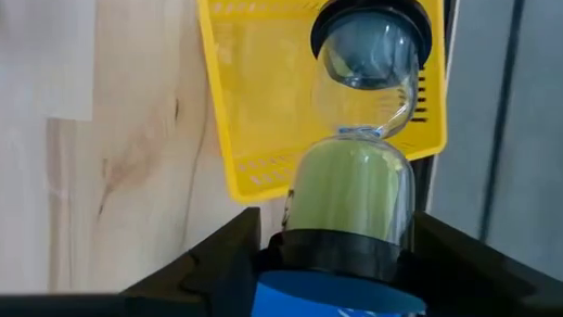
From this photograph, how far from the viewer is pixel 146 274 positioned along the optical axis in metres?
0.22

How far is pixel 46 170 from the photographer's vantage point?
0.636 ft

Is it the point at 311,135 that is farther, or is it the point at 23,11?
the point at 311,135

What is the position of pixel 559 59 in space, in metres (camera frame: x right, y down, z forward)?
(1.081, -0.387, 1.304)

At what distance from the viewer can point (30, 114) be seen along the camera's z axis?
7.40 inches

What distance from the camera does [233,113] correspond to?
23.0cm

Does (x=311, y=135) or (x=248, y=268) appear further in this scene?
(x=311, y=135)

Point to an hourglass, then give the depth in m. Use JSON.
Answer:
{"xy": [361, 163], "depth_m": 0.091}

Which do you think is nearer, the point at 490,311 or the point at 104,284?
the point at 490,311

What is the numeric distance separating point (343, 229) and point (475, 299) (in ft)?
0.10

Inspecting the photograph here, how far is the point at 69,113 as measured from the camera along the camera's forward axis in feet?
0.64

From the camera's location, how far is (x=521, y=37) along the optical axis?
120.0 cm

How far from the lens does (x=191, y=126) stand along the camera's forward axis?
22.1cm

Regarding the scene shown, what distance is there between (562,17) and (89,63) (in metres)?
1.66

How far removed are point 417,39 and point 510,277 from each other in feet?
0.29

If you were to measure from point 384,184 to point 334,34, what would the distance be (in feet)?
0.20

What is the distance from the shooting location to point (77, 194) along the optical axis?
20.1 centimetres

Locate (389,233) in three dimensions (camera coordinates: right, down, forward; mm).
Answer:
(27, 19, 85)

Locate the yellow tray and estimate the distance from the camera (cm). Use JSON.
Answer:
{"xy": [269, 109], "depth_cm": 23.9}
